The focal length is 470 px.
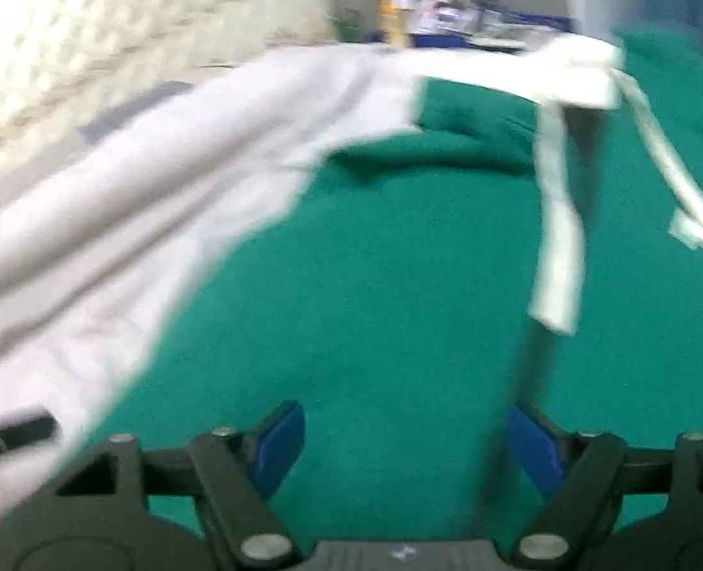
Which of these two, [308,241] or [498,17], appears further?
[498,17]

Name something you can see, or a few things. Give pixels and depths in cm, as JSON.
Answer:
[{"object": "white-lined hood", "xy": [565, 65], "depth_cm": 37.6}, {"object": "green hoodie", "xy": [399, 298], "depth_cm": 26.7}]

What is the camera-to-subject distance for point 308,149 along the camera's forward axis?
0.504m

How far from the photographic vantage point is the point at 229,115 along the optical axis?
19.17 inches

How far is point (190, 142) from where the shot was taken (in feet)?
1.513

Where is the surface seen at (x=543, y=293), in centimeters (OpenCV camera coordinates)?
(10.9, 0.4, 25.5)

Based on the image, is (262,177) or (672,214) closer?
(672,214)

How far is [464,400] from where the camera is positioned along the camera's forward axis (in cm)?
21.6

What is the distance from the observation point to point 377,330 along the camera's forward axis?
252 mm

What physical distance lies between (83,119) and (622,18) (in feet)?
5.321

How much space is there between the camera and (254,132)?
1.638 feet

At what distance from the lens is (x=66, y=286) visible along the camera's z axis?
15.85 inches

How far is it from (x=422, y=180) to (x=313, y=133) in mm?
232

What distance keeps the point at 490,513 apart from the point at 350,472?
63 mm

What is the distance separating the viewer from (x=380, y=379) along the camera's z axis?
9.05 inches

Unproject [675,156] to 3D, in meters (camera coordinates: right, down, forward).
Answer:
(0.234, -0.098, 0.279)

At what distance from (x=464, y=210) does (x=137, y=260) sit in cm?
31.6

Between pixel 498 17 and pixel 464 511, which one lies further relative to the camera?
pixel 498 17
